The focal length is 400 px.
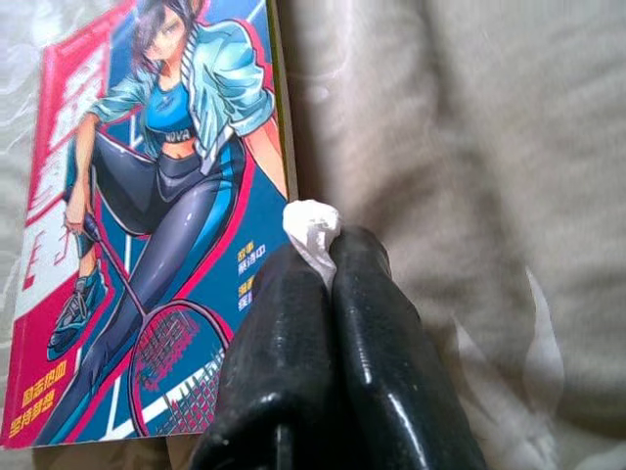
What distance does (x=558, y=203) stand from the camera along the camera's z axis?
0.09 metres

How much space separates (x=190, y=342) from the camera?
10.2 centimetres

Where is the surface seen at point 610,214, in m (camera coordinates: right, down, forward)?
(0.063, -0.004, 0.081)

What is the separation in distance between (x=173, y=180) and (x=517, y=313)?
0.333ft

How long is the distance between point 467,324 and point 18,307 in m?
0.15

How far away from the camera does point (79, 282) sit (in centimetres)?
13.1

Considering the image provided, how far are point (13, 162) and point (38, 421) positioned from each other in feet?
0.39

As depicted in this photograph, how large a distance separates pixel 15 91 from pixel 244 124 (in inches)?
6.23

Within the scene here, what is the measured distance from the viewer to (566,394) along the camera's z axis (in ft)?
0.27

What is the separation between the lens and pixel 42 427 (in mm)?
121

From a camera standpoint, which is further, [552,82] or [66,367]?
[66,367]

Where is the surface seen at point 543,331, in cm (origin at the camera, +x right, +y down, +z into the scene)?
(5.0, 2.1, 8.3)

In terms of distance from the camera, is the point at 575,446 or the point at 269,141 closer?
the point at 575,446

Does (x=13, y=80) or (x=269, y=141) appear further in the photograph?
(x=13, y=80)

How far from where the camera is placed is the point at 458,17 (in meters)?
0.10

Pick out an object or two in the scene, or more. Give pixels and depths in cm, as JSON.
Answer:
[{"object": "small white scrap", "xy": [310, 225], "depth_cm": 9.4}, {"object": "book", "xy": [146, 244], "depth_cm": 12.0}]

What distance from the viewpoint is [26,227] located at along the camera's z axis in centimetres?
15.4

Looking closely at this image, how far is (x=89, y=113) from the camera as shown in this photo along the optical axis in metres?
0.15
